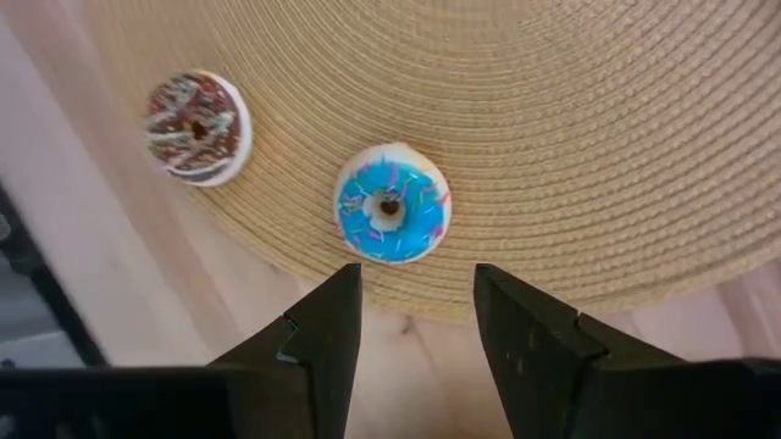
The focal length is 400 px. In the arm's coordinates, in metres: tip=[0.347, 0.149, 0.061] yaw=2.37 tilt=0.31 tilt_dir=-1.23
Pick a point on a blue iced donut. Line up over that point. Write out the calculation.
Blue iced donut: pixel (392, 195)
Spot straight below the gripper: (455, 229)
Offset right in the picture ≈ -0.024 m
Offset up in the picture ≈ 0.016 m
Picture right, in the arm's axes = (cos(yaw), sin(yaw)) = (cos(2.37), sin(2.37)) = (-0.717, 0.697)
Picture up, in the arm's axes = (-sin(yaw), cos(yaw)) = (-0.697, -0.717)
Move = offset right × picture right + offset up × picture up = -0.024 × (-0.717, 0.697) + 0.016 × (-0.697, -0.717) = (0.006, -0.028) m
New position = tip + move = (0.347, 0.149) + (0.006, -0.028) = (0.353, 0.121) m
Length of the move = √(0.006² + (-0.028)²) = 0.029 m
Lined up to begin with (within 0.02 m)? 0.029 ≥ 0.02, so no
